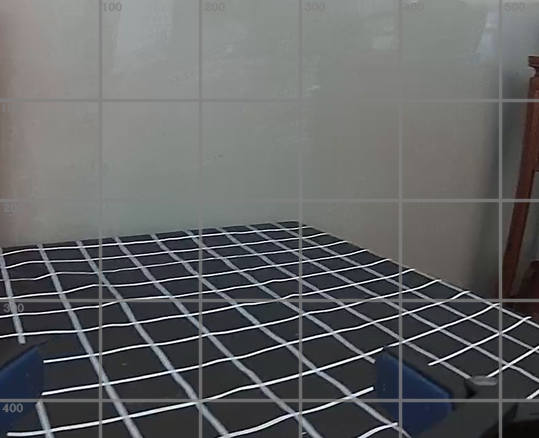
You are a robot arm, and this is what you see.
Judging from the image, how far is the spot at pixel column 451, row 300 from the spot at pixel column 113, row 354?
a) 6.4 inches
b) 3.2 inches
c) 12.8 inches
c
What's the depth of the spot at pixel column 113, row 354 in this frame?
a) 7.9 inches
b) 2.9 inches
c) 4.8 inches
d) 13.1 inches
d
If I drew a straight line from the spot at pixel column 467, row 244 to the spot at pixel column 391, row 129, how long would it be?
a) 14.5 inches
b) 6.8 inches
a
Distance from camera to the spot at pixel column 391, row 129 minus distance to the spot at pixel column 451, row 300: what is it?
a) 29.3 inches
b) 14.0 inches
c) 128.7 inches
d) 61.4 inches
b
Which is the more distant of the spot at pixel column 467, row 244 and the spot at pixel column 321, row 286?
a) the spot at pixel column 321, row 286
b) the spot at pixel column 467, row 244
b
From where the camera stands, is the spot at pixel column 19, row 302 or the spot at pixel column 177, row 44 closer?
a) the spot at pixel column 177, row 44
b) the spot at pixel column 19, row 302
b
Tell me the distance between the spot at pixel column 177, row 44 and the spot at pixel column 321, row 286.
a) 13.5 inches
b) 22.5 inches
a
